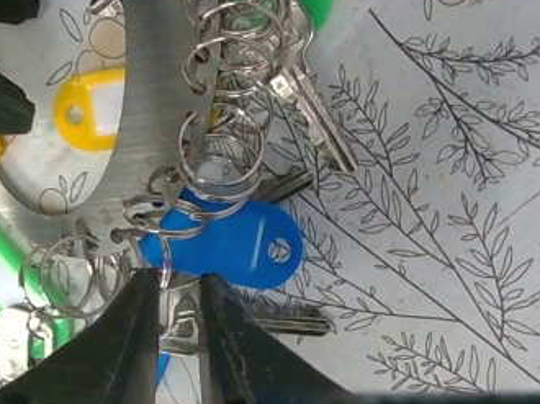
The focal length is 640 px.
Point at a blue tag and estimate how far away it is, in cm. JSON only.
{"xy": [252, 246], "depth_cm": 16.6}
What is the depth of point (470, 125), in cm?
15.8
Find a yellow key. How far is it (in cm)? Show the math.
Pixel: (89, 98)
Opposite edges: (89, 74), (89, 151)
Apparent size = 151 - 74 = 77 px
True size ≈ 2.1 cm
Depth = focal length * true size / apparent size = 640 * 2.1 / 77 = 17.5 cm
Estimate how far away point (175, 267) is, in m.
0.173
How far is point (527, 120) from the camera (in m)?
0.154
